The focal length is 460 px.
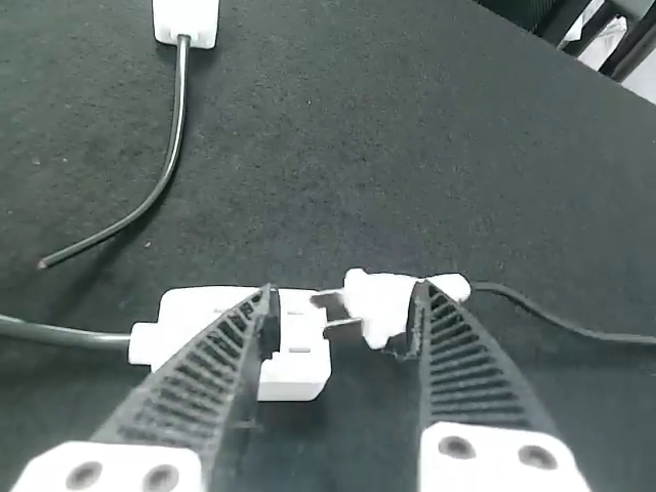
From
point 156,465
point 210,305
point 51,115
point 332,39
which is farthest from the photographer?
point 332,39

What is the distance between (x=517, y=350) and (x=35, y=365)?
161mm

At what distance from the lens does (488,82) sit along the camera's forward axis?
27.0cm

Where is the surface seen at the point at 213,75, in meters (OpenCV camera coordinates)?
(-0.050, -0.076, 0.217)

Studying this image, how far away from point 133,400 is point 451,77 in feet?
0.786

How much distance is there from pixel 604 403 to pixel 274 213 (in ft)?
0.466

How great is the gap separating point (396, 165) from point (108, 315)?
5.31 inches

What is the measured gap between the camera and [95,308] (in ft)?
0.479

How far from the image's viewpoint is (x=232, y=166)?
0.190 meters

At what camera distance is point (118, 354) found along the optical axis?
14.0 centimetres

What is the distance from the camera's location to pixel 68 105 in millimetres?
186

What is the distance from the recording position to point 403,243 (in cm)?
19.0

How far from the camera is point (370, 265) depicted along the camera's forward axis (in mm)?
180

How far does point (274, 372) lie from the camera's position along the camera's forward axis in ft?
0.405

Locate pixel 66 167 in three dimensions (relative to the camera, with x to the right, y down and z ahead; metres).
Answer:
(-0.093, -0.026, 0.171)

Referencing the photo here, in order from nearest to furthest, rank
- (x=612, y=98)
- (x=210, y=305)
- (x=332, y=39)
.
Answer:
1. (x=210, y=305)
2. (x=332, y=39)
3. (x=612, y=98)

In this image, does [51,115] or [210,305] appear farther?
[51,115]

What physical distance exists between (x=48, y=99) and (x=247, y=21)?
0.361 ft

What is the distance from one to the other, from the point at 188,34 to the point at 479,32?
18.7cm

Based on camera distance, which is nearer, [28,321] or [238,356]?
[238,356]

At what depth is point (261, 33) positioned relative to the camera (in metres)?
0.243

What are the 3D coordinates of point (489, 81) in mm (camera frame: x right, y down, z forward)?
(97, -92, 271)

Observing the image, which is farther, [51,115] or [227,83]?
[227,83]
